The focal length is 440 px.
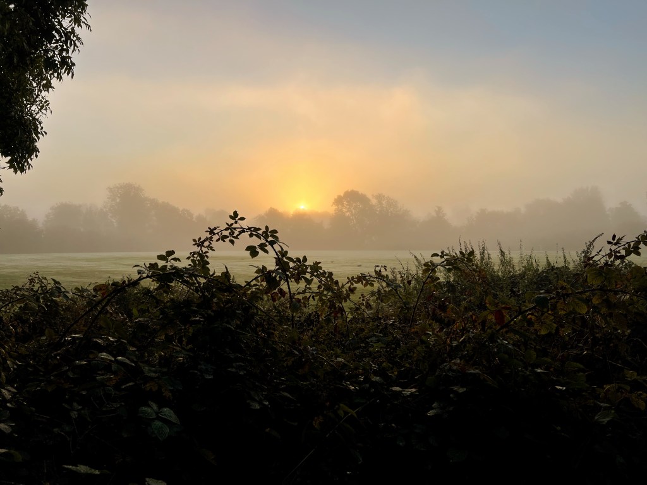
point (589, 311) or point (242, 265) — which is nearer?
point (589, 311)

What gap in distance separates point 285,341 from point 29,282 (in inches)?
186

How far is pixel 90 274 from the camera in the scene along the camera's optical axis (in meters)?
26.4

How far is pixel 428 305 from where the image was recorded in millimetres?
4762

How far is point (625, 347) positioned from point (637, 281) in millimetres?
452

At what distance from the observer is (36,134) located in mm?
12055

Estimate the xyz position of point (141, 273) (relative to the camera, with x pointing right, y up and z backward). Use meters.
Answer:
(-1.05, -0.18, -2.57)

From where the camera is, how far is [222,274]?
9.01 ft

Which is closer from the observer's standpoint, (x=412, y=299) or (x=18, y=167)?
(x=412, y=299)

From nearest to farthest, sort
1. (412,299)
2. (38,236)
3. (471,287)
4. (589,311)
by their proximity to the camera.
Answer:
(589,311) < (412,299) < (471,287) < (38,236)

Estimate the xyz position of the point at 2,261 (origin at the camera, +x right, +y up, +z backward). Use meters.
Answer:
(-34.24, -2.05, -47.31)

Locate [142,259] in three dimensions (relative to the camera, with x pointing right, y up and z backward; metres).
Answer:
(-19.33, -1.79, -47.41)

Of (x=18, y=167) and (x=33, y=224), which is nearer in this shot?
(x=18, y=167)

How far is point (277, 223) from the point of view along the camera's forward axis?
3041 inches

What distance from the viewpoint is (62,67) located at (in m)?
11.2

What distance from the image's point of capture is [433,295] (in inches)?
175

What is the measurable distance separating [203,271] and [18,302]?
1396 mm

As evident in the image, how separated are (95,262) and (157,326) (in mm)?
45384

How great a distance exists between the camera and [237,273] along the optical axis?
2589 cm

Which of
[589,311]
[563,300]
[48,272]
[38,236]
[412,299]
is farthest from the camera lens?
[38,236]

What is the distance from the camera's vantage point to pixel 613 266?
321 cm

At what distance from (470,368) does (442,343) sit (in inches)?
15.7

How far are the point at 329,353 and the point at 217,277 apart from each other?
0.86 m
